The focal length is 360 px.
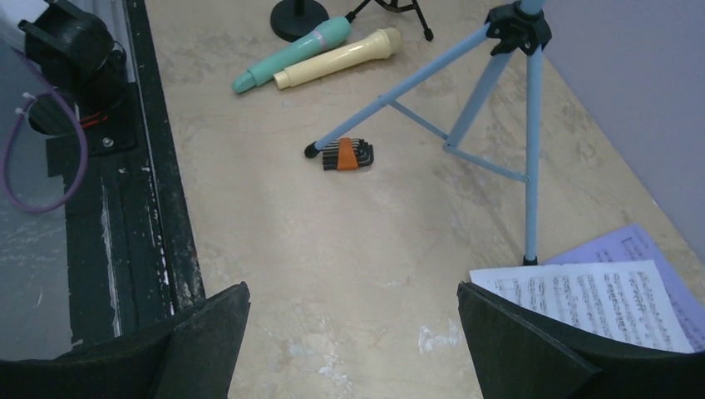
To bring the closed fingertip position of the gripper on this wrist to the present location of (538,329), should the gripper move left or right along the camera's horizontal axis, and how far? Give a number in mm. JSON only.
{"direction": "right", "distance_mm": 46}

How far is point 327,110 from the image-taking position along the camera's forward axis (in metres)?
0.598

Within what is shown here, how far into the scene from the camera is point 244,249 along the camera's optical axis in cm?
48.8

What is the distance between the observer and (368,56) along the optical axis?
0.630m

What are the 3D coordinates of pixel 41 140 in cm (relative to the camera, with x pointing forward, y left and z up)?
(51.5, 45.9, 9.2)

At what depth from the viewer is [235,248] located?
0.487 metres

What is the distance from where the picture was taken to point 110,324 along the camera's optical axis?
1.392 feet

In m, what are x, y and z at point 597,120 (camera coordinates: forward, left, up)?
(0.647, -0.432, 0.151)

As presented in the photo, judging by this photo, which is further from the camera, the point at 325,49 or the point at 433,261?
the point at 325,49

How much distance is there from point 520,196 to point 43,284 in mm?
661

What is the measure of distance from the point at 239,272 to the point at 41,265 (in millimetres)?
242

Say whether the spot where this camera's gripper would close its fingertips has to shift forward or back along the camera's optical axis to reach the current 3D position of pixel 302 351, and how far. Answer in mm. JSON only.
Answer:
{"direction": "forward", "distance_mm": 295}

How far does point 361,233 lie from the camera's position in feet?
1.683

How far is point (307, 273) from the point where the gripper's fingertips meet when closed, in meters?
0.348

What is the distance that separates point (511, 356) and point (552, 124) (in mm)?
645

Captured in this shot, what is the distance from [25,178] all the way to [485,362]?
2.067 ft

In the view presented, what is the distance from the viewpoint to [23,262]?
0.444 metres

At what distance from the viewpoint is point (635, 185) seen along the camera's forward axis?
59.8 cm

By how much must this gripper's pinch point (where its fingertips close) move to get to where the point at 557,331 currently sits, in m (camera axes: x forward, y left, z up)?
(-0.060, -0.050, 0.005)

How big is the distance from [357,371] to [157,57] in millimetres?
597

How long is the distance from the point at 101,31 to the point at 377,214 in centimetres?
43.7

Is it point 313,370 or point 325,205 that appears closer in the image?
point 313,370

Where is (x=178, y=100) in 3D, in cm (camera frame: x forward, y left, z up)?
(57.9, 29.2, 16.8)

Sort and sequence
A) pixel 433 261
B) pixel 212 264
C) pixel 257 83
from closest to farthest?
1. pixel 212 264
2. pixel 433 261
3. pixel 257 83

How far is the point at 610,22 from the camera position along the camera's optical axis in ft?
1.899

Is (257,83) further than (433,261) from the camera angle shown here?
Yes

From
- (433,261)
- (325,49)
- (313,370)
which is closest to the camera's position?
(313,370)
